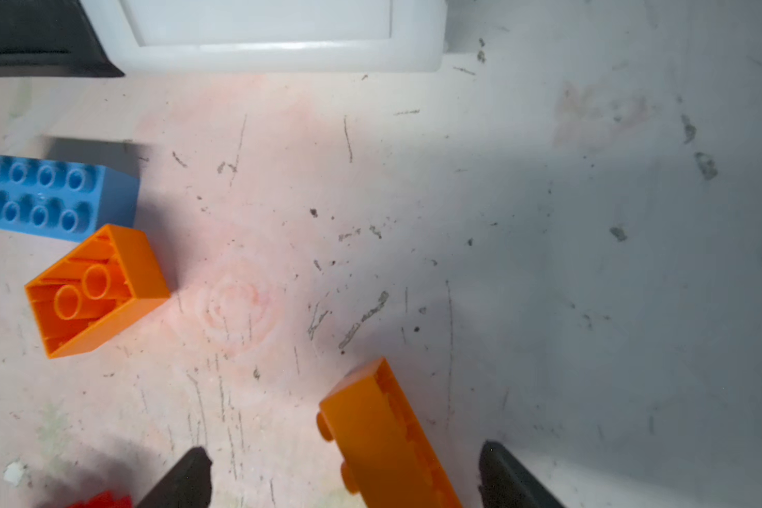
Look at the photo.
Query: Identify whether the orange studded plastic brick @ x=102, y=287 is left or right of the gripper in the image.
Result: Left.
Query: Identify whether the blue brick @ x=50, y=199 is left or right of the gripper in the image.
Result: Left.
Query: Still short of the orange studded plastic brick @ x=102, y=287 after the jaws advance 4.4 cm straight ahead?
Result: Yes.
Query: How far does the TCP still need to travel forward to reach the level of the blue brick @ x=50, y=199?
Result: About 8.9 cm.
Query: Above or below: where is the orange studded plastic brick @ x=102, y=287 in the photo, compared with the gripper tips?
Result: Above.
